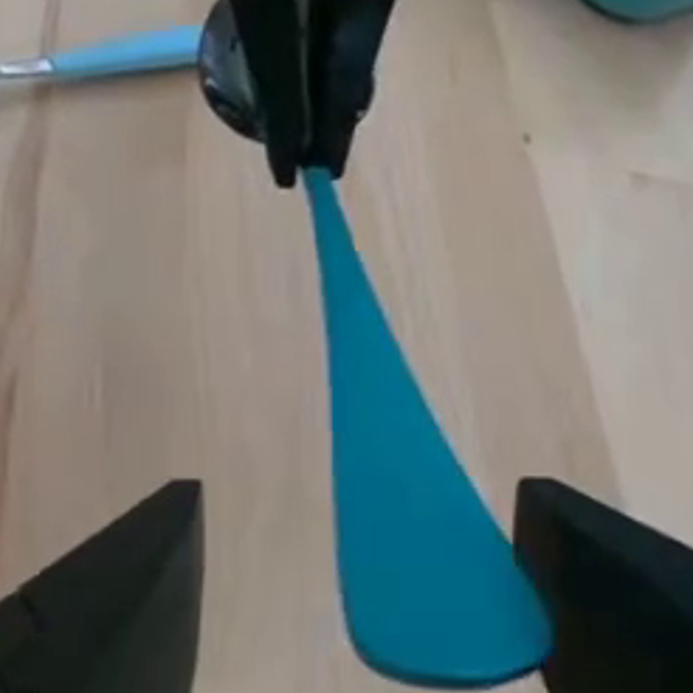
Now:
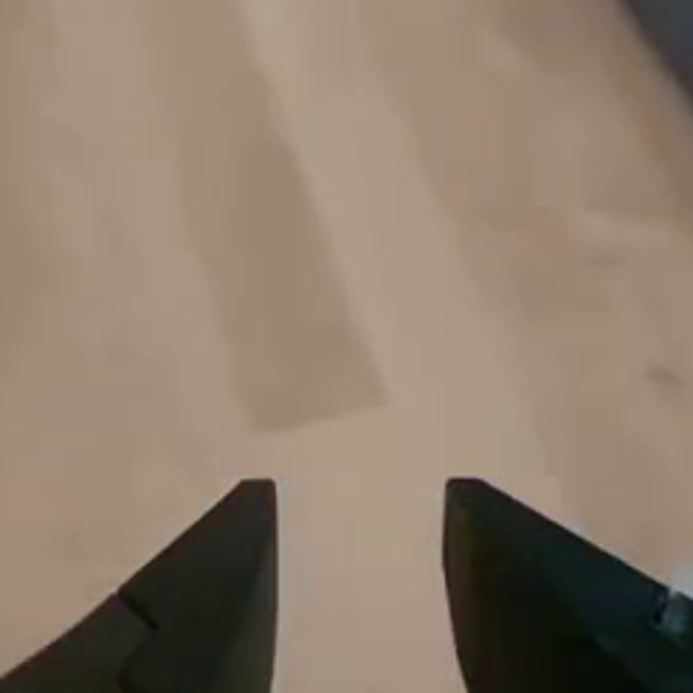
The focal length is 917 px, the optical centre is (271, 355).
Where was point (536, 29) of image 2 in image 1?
out of view
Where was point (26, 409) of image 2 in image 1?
out of view
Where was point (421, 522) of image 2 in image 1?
out of view
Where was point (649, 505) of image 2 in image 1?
out of view
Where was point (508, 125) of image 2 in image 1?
out of view
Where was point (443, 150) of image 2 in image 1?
out of view
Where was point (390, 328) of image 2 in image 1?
out of view
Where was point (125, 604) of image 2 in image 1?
on the gripper
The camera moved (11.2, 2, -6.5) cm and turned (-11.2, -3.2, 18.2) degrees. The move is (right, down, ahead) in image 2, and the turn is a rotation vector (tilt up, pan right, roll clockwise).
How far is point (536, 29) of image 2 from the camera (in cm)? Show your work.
Match in image 1: out of view, so can't triangulate
Estimated depth ≈ 38.8 cm
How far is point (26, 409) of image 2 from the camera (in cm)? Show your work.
Match in image 1: out of view, so can't triangulate
Estimated depth ≈ 29.5 cm
